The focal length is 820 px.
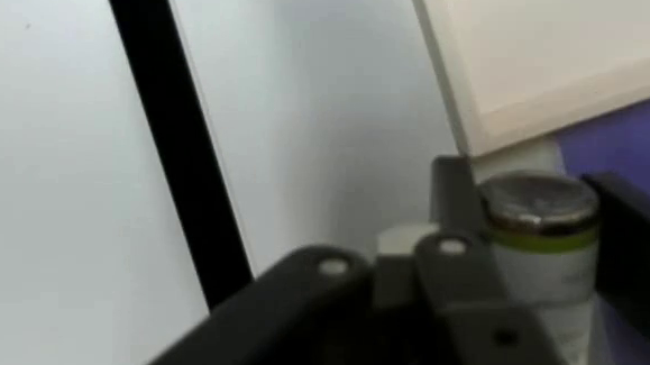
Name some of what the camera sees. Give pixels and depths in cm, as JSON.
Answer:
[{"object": "small white bottle", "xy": [548, 267], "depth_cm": 15.5}]

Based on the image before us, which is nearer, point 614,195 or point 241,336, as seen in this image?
point 241,336

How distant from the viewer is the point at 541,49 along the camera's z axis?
27.7cm

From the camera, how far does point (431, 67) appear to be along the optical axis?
27.8cm

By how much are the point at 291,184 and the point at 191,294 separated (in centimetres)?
5.3

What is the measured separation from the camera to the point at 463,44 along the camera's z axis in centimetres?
27.6

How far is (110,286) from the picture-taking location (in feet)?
0.97

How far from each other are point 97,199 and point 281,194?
62 mm

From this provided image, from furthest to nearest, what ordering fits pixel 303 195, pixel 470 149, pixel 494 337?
pixel 303 195, pixel 470 149, pixel 494 337

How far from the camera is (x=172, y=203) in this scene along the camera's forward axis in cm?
28.8

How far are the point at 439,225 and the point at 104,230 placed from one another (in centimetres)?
17.6

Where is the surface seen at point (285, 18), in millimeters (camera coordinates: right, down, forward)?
(-13, -55, 272)

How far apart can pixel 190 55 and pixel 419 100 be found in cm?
7.8

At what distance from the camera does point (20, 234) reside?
0.29 metres

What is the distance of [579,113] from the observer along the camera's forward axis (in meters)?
0.27

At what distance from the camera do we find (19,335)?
0.30 meters

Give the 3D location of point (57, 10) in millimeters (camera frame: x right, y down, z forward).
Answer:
(-86, -56, 271)

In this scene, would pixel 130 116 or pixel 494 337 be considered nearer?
pixel 494 337
